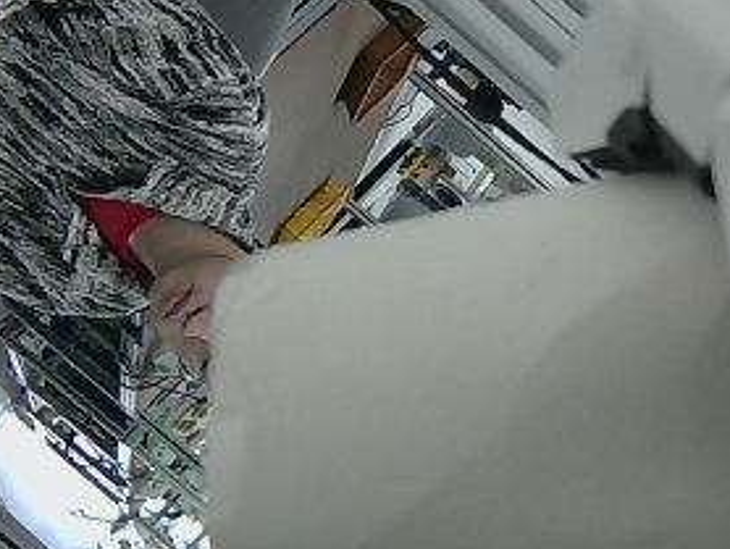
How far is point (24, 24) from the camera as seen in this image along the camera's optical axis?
165.4cm

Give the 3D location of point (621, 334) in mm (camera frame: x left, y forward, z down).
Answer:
(-21, 101, 5)

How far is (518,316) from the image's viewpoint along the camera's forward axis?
4.21 inches

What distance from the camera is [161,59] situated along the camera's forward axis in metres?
1.680

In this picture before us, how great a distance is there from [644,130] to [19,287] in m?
1.593

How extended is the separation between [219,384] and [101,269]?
1.471 metres

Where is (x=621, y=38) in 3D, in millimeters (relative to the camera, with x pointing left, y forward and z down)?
(-24, 112, -22)

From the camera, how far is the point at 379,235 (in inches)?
4.98

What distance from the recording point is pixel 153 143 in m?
1.695

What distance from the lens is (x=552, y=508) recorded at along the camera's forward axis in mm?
103

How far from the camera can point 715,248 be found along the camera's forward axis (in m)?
0.100

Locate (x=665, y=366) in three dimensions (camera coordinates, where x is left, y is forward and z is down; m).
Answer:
(-0.025, 0.099, 0.008)

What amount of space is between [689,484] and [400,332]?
0.100ft

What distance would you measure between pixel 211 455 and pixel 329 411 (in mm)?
14

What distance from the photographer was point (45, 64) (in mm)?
1652

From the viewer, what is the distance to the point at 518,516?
0.104 m

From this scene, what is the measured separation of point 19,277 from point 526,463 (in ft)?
5.178
